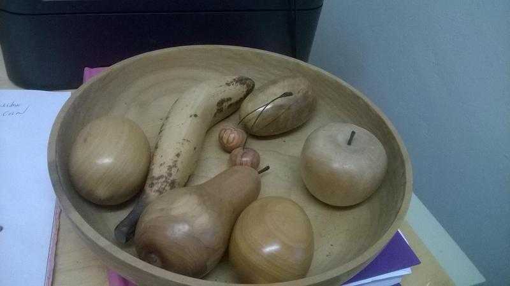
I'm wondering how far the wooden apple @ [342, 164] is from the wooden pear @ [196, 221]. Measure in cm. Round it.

About 14 cm.

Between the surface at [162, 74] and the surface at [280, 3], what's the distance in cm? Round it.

About 15 cm.

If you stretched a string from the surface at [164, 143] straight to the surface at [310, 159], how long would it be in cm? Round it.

About 13 cm.

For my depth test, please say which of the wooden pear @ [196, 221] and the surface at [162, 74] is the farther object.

The surface at [162, 74].

